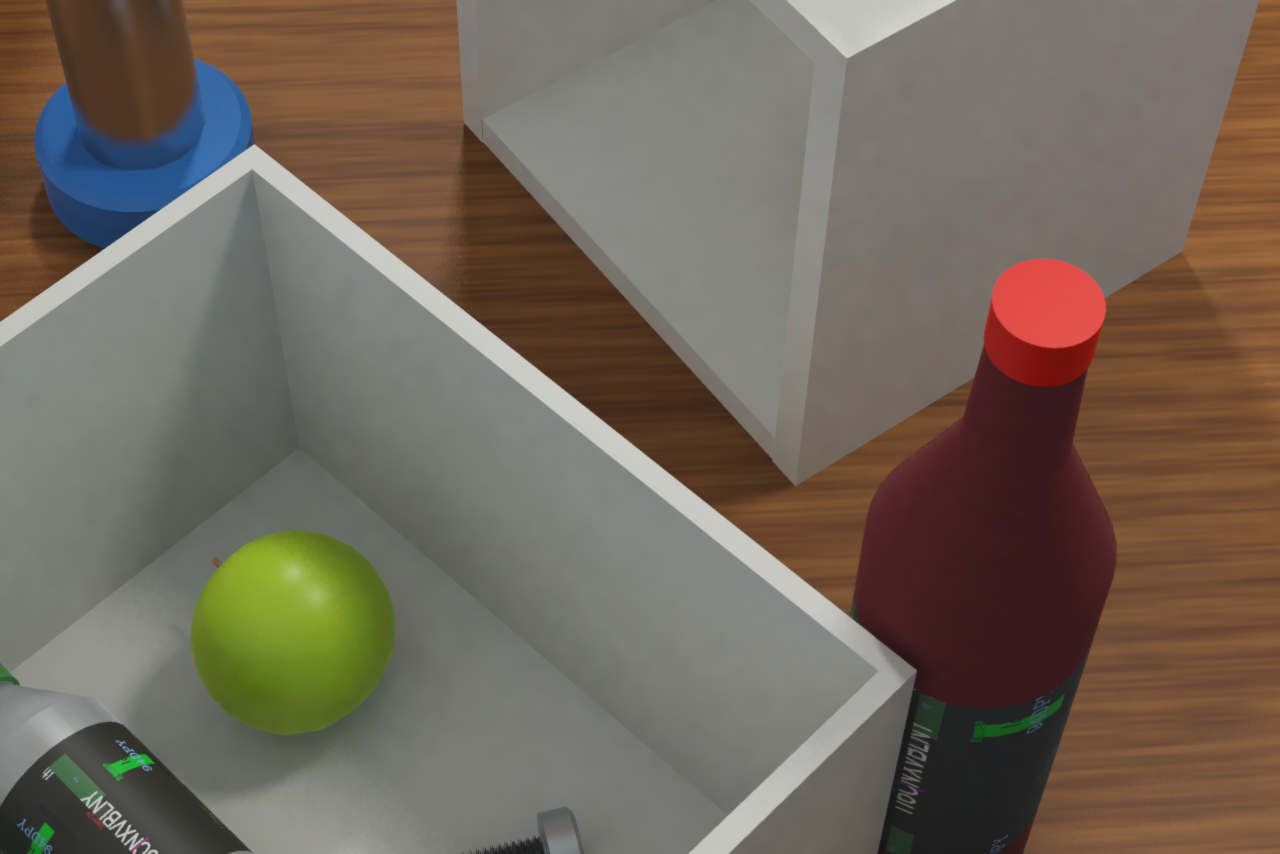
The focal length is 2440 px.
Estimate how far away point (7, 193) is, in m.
1.054
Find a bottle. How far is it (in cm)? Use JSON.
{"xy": [992, 575], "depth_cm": 70.1}
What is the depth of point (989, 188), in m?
0.896
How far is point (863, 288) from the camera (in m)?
0.890
